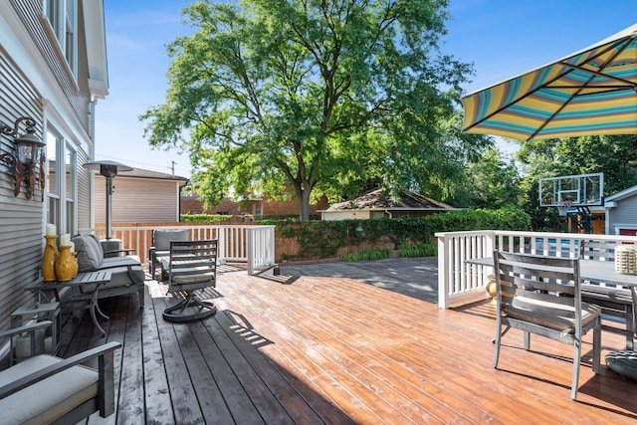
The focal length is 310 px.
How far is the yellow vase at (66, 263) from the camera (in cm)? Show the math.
Endpoints: (66, 245), (66, 281)
True size ≈ 38.4 cm
Size in the image = 281 - 245 = 36 px
Distance = focal length × true size / size in the image = 310 × 38.4 / 36 = 330.7 cm
